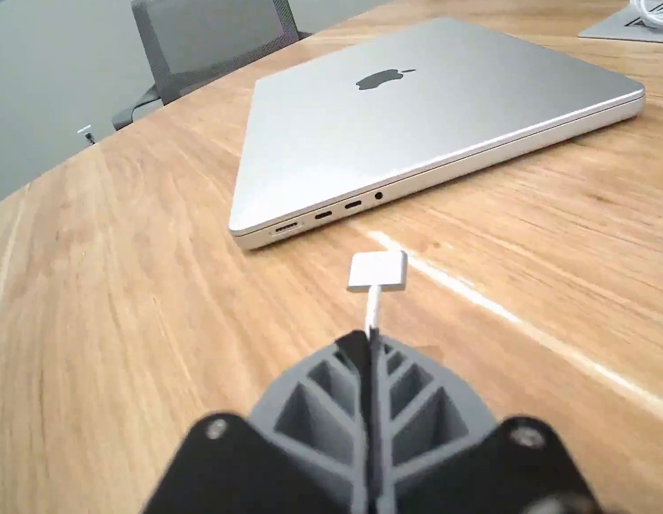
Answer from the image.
am i right that the spot at <301, 43> is further from camera than the MacBook at pixel <422, 121>
yep
Measure the MacBook at pixel <422, 121> to the spot at <196, 115>, straight line. I need it in centimetres.
35.0
Does the spot at <91, 77> lie beyond 300cm of the camera?
nope
Which one's further back, the spot at <196, 115> or the spot at <491, 59>?
spot at <196, 115>
How far into the scene is the spot at <10, 9>, counting from the camera? I need it in centimetres.
169.9
